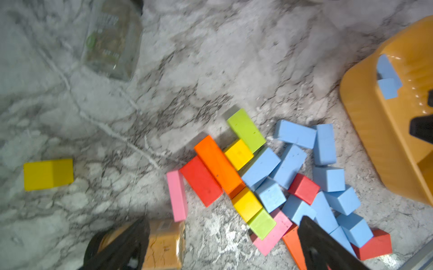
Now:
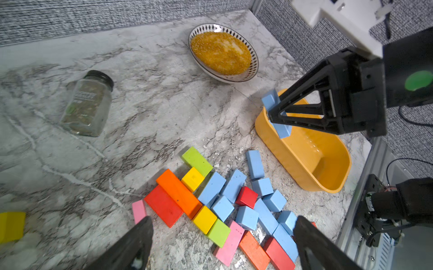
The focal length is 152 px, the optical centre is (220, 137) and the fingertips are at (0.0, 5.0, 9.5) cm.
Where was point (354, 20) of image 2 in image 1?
out of view
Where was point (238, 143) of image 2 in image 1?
[307, 110]
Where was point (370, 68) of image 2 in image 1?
out of view
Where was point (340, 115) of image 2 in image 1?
out of view
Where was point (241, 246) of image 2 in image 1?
[284, 239]
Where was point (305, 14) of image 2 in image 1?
out of view
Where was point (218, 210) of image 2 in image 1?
[266, 199]
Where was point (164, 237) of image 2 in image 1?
[200, 208]
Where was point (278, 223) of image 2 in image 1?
[338, 226]
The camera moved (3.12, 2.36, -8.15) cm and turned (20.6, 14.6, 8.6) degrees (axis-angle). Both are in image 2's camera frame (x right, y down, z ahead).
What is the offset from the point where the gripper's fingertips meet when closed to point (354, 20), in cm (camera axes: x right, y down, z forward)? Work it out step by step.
Same point in image 1: out of view, so can't triangulate
Depth by eye ≈ 12.3 cm
Right of the camera ≈ 10.8 cm
Down from the camera ≈ -8.9 cm
From the fingertips = (right, down, depth) − fingertips = (10.8, -8.9, 12.3) − (0.0, 5.0, 9.5) = (10.8, -13.9, 2.8) cm
If I closed now, would that point be between the fingertips? no
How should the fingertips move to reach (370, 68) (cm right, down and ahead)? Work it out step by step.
Same point in image 1: out of view, so can't triangulate
Depth by eye ≈ 10.9 cm
Right of the camera ≈ 10.8 cm
Down from the camera ≈ -4.6 cm
From the fingertips = (right, down, depth) − fingertips = (10.8, -4.6, 10.9) − (0.0, 5.0, 9.5) = (10.8, -9.6, 1.4) cm
If I closed now, would that point be between the fingertips? no
